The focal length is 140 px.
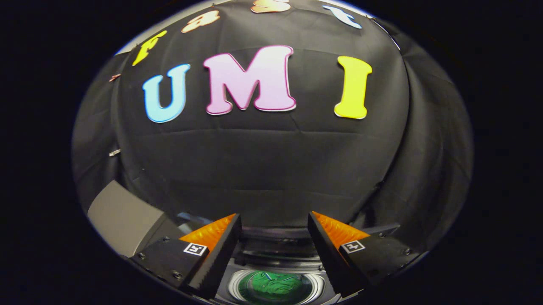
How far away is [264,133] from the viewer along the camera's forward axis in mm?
567

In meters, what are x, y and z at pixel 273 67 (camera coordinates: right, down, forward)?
(-0.005, -0.400, 0.426)

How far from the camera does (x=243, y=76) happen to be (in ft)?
1.48

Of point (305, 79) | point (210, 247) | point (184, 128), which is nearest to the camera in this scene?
point (210, 247)

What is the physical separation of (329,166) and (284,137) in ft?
0.86

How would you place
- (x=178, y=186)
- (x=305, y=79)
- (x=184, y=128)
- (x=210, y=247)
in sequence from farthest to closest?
1. (x=178, y=186)
2. (x=184, y=128)
3. (x=305, y=79)
4. (x=210, y=247)

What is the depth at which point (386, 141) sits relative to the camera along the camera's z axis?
0.53 metres

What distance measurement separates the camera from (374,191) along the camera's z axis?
2.191 feet

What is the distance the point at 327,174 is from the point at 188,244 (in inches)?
25.67

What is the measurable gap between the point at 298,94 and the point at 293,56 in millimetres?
195

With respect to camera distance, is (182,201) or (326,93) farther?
(182,201)

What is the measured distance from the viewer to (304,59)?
1.315 ft

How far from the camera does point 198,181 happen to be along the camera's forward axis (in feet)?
2.35

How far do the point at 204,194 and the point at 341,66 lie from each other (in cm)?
104.7

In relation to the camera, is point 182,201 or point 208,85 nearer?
point 208,85

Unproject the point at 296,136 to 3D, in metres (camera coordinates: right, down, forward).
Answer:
(0.091, -0.102, 0.562)

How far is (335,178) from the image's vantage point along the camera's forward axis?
64.0cm

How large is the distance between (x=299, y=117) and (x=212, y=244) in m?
0.54

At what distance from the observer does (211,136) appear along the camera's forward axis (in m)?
0.59

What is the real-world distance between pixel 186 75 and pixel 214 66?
0.545 feet

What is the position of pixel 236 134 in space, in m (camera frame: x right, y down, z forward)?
(-0.164, -0.116, 0.580)

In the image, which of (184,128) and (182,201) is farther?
(182,201)

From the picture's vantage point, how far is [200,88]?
19.06 inches
